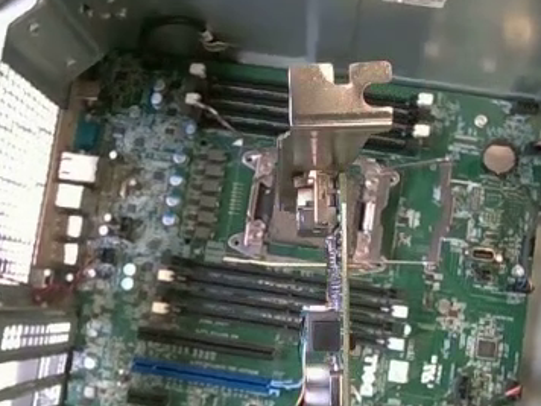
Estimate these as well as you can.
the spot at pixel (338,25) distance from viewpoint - 34.2 centimetres
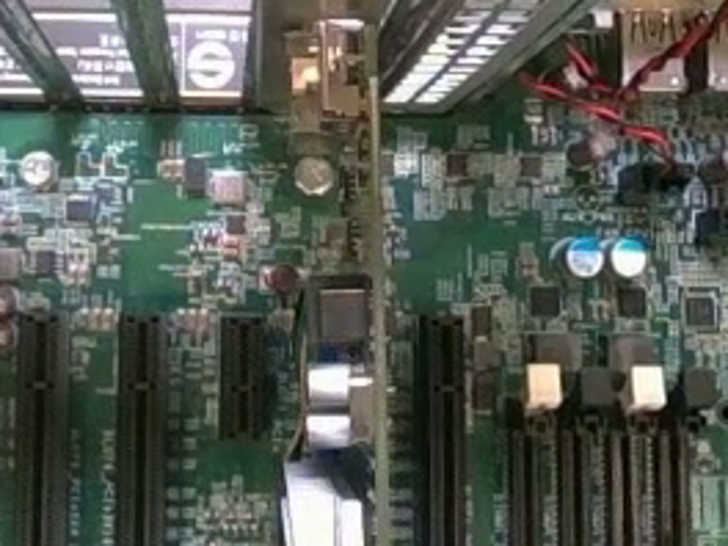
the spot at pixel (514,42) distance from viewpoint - 17.4 centimetres
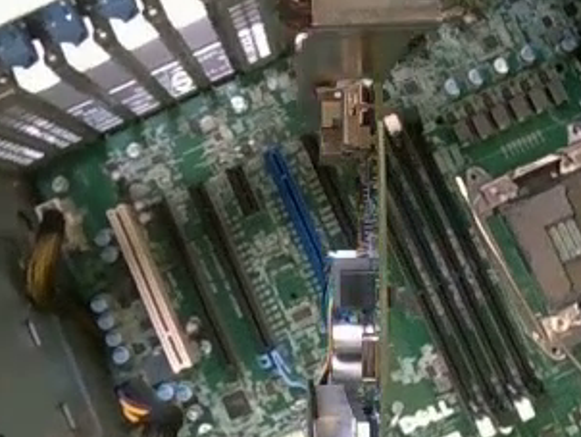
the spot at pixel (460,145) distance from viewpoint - 37.7 centimetres
